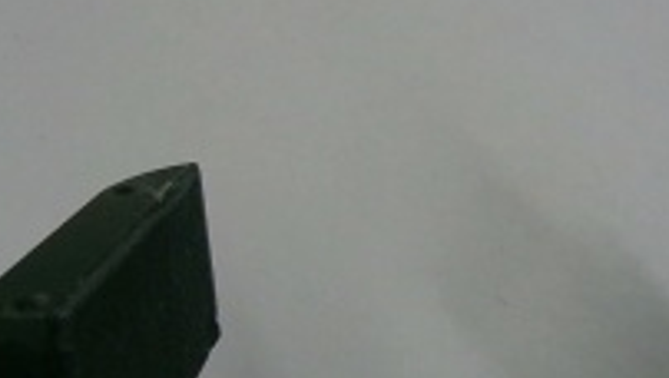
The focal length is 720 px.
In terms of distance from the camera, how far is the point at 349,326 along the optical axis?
0.486ft

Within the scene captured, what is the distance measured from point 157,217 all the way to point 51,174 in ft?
0.399

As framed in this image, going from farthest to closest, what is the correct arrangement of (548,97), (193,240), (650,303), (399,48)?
(399,48)
(548,97)
(650,303)
(193,240)

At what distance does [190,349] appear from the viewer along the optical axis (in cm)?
9.6

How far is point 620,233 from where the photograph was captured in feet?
0.443

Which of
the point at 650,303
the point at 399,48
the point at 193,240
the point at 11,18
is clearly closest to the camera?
the point at 193,240

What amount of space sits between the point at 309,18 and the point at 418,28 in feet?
0.102

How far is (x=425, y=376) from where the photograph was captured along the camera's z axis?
13.7cm

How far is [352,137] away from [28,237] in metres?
0.087

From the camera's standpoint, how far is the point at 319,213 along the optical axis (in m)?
0.163

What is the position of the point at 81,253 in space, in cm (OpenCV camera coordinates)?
(-2.7, 0.7, 8.1)

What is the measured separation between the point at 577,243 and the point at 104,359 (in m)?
0.095

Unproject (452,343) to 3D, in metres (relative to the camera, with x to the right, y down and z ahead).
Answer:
(0.023, 0.030, 0.138)

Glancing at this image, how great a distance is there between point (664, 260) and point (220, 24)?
132mm

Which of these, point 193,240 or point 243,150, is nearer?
point 193,240

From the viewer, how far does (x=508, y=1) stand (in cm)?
17.2

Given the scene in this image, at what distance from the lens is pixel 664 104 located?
144 mm

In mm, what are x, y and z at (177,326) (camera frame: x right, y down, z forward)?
(-19, 17, 93)

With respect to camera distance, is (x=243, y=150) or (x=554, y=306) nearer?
(x=554, y=306)

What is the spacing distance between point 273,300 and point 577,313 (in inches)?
2.54

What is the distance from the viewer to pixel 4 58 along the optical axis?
0.230 metres

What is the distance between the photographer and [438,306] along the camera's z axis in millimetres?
142

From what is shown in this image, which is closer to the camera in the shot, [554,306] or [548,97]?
[554,306]
